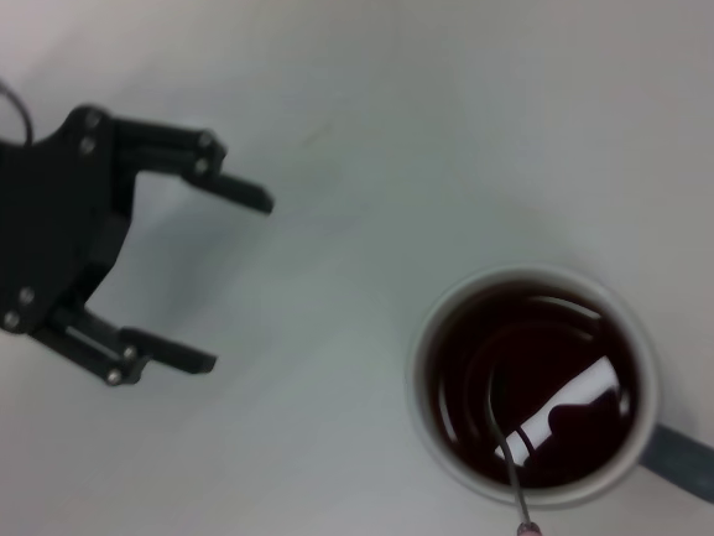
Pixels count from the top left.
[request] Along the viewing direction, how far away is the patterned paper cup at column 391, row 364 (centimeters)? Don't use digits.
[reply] not visible
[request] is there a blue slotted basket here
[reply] nope
